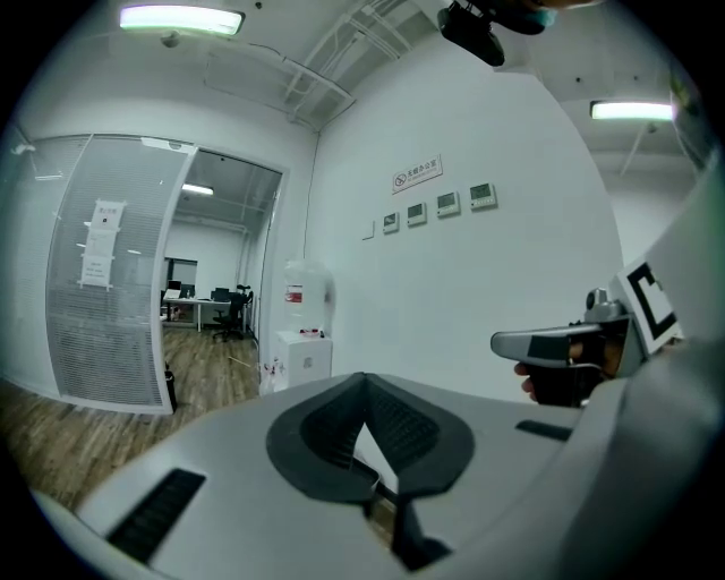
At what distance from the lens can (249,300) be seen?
3539 millimetres

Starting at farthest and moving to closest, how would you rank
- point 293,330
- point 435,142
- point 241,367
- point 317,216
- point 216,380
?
1. point 241,367
2. point 216,380
3. point 317,216
4. point 293,330
5. point 435,142

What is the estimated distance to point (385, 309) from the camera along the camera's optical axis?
0.754 m

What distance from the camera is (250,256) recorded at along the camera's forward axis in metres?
4.106

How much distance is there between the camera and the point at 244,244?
13.129ft

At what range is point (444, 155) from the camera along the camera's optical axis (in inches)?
22.17

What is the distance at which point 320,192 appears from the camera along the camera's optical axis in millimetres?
1374

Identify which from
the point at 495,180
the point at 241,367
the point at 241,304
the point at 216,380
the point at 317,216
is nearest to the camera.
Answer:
the point at 495,180

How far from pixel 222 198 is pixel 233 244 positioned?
4.365ft

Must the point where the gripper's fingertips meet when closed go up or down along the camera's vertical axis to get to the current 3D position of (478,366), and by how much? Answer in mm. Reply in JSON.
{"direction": "down", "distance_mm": 183}

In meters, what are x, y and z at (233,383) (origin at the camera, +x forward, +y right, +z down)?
(1.604, -1.502, 1.093)

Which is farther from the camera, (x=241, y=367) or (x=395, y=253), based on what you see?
(x=241, y=367)

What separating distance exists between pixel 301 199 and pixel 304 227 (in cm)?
31.0

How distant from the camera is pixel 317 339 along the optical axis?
3.231 feet

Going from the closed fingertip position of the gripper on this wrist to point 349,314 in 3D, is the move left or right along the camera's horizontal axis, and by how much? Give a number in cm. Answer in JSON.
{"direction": "left", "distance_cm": 7.5}

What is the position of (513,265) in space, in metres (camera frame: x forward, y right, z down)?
(0.401, 0.442, -0.073)

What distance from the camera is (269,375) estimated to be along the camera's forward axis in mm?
1177

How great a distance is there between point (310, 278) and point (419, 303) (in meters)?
0.621

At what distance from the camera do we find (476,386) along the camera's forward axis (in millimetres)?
444

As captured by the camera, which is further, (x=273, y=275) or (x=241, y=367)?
(x=241, y=367)

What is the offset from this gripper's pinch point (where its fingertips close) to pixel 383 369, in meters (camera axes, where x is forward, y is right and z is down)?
(0.624, 0.091, 0.305)

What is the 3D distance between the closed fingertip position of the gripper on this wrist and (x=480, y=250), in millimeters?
551

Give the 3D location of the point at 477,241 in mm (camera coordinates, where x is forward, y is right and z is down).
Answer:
(485, 375, -159)

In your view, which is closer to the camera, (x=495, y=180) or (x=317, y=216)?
(x=495, y=180)

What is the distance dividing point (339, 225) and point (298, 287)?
18.85 inches

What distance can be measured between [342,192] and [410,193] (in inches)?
23.62

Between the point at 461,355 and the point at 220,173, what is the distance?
162.00 inches
